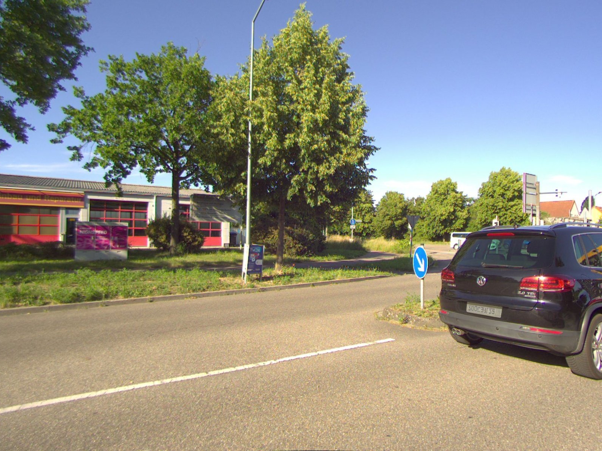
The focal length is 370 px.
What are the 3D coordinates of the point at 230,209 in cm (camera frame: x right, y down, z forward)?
(-440, -98, 2350)

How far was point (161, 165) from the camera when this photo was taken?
1912 cm

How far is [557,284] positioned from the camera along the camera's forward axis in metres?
3.73

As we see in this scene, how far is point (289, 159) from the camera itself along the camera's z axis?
45.5 ft

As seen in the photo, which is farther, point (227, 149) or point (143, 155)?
point (143, 155)

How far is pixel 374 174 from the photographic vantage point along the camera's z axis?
13.4 meters

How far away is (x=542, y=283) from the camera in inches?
151

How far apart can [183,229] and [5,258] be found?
24.1 feet

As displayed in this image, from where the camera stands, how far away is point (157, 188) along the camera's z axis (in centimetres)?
3135

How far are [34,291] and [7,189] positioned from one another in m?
21.6

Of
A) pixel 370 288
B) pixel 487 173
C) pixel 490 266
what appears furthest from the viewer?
pixel 487 173

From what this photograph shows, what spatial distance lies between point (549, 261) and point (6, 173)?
3816cm

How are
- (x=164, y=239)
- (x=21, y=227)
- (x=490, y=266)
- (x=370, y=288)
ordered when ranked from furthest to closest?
1. (x=21, y=227)
2. (x=164, y=239)
3. (x=370, y=288)
4. (x=490, y=266)

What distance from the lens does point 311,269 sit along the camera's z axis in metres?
14.5

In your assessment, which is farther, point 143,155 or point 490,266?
point 143,155

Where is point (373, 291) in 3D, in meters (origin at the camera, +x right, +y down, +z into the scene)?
(2.03, 1.76, 10.17)

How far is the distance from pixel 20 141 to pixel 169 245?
31.3ft

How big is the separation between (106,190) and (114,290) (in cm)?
2166

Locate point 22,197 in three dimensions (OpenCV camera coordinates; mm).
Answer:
(-18637, -1779, 25713)

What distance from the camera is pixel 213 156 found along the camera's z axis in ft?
40.7

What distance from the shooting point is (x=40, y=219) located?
26.5 m

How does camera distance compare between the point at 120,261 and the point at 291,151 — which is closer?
the point at 291,151

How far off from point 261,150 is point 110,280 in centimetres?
594
